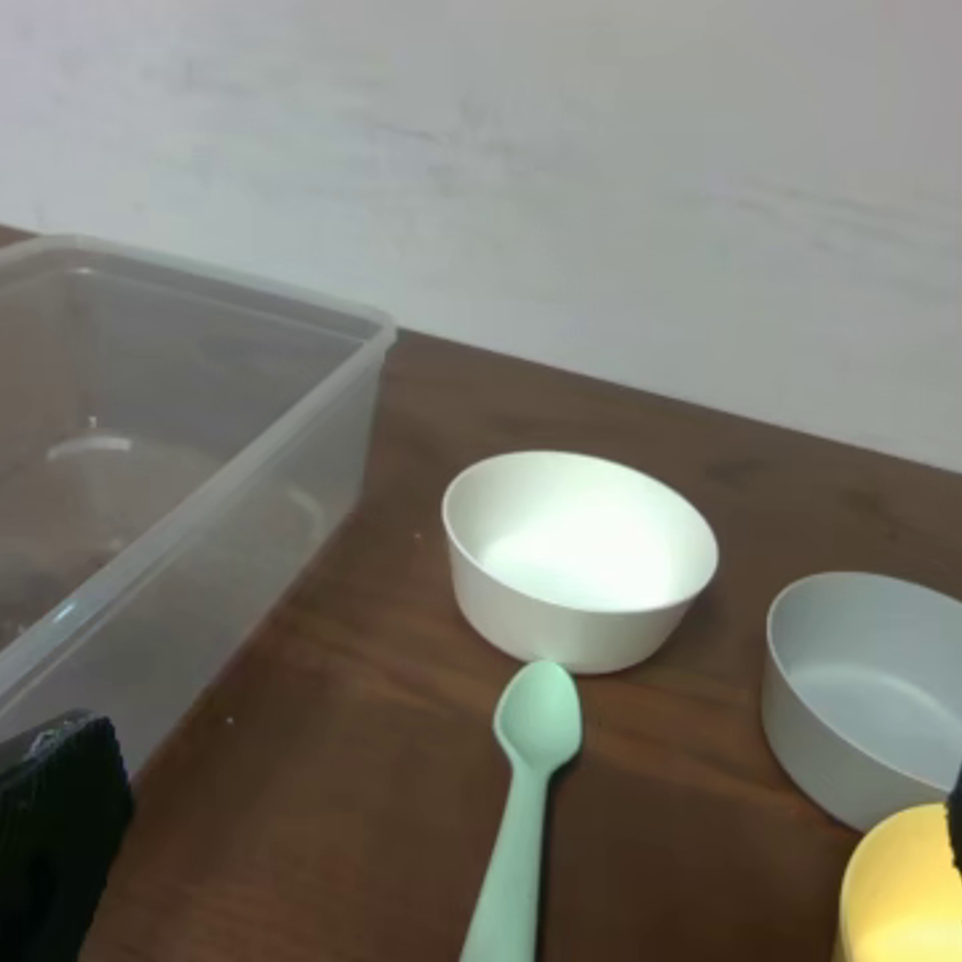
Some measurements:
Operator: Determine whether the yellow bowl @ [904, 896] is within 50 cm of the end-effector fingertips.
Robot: yes
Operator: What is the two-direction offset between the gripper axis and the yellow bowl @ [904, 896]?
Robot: right: 11.4 cm and down: 15.3 cm
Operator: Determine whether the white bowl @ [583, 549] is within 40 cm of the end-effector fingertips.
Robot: yes
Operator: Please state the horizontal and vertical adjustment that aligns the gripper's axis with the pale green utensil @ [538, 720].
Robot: right: 0.3 cm and down: 14.4 cm
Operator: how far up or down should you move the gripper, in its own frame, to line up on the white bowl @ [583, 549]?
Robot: down: 13.1 cm
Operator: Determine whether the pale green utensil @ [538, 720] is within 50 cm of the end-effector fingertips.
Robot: yes
